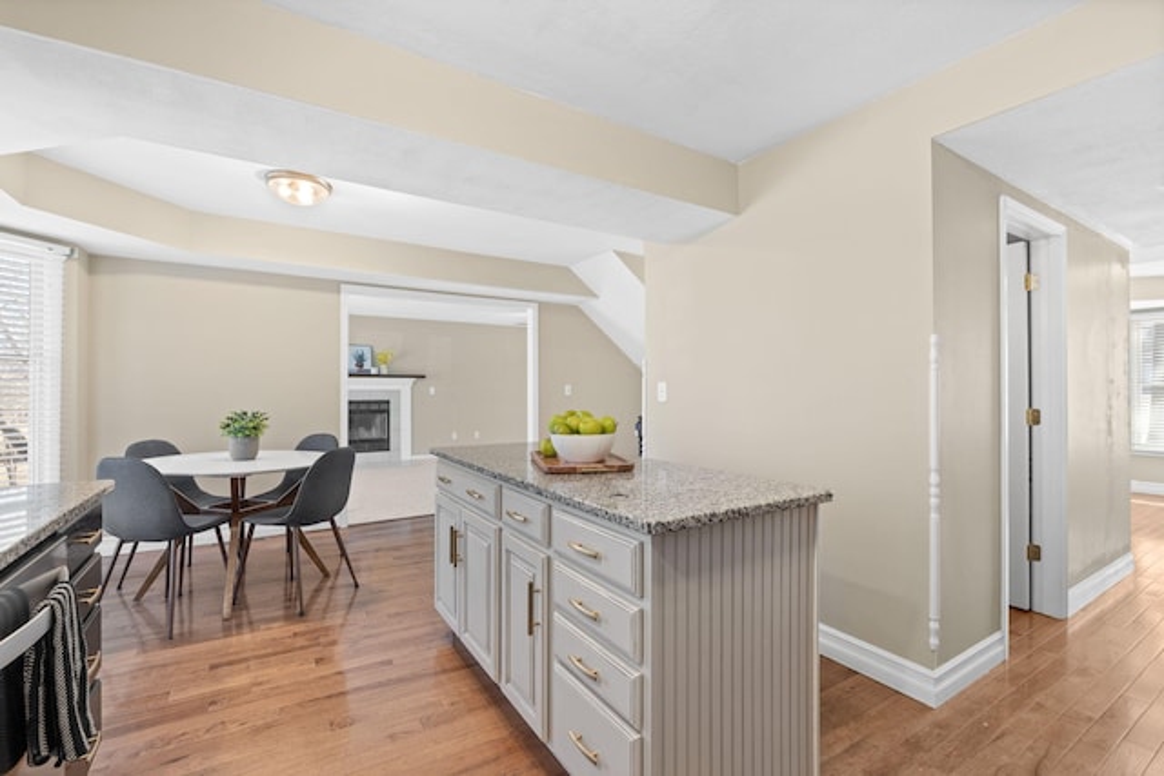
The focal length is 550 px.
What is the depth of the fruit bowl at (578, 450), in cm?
198.4
